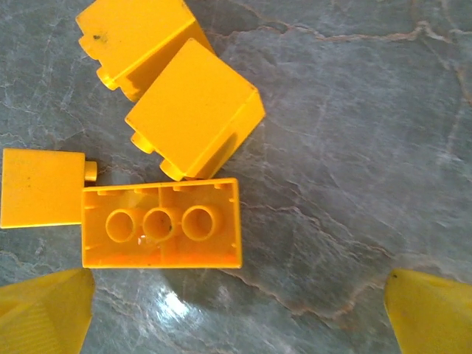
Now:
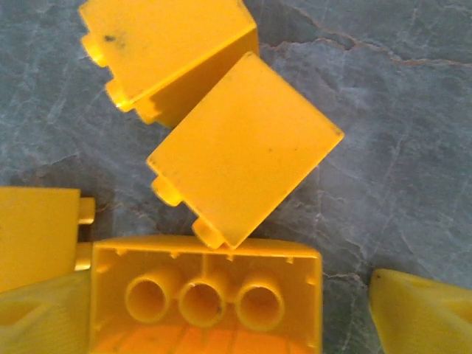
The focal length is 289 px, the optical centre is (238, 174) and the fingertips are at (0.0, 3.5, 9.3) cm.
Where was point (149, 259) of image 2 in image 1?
[122, 198]
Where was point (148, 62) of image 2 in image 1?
[123, 51]
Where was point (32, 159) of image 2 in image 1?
[51, 137]
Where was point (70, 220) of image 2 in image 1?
[78, 177]
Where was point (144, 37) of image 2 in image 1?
[119, 34]
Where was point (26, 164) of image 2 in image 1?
[47, 141]
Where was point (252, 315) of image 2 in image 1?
[196, 232]
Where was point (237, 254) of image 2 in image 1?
[181, 185]
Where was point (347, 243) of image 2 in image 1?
[288, 183]
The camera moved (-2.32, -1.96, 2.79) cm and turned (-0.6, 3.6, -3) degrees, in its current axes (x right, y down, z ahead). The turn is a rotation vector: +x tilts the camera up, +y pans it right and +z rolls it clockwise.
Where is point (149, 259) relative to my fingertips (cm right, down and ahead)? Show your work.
Match in image 1: (122, 198)
Lens distortion: small
Corrected for the turn = (122, 198) rotated by (0.6, -3.6, 3) degrees = (99, 189)
Parallax in y = 189 - 259 = -70 px
Pixels from centre = 189 - 174 = 15 px
Depth = (focal length * move down - pixels from centre * move ahead) / parallax = (289 * (-1.96) - 15 * 2.79) / (-70) = (-566.44 - 41.85) / (-70) = -608.29 / (-70) = 8.7 cm
Right of the camera = (x - centre x) * depth / focal length = (149 - 238) * 8.7 / 289 = -2.7 cm
Down from the camera = (y - centre y) * depth / focal length = (259 - 174) * 8.7 / 289 = 2.6 cm
From the fingertips = (right, down, depth) - fingertips = (-2.7, 2.6, 8.7) - (0.0, 3.5, 9.3) = (-2.7, -0.9, -0.6) cm
Between the fingers? maybe
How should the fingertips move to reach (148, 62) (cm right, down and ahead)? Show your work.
Match in image 1: (123, 51)
Lens distortion: small
Corrected for the turn = (123, 51) rotated by (0.6, -3.6, 3) degrees = (108, 37)
Parallax in x = 108 - 148 = -40 px
Pixels from centre = 108 - 238 = -130 px
Depth = (focal length * move right - pixels from centre * move ahead) / parallax = (289 * (-2.32) - (-130) * 2.79) / (-40) = (-670.48 - (-362.7)) / (-40) = -307.78 / (-40) = 7.7 cm
Right of the camera = (x - centre x) * depth / focal length = (148 - 238) * 7.7 / 289 = -2.4 cm
Down from the camera = (y - centre y) * depth / focal length = (62 - 174) * 7.7 / 289 = -3.0 cm
From the fingertips = (right, down, depth) - fingertips = (-2.4, -3.0, 7.7) - (0.0, 3.5, 9.3) = (-2.4, -6.5, -1.6) cm
Between the fingers? no
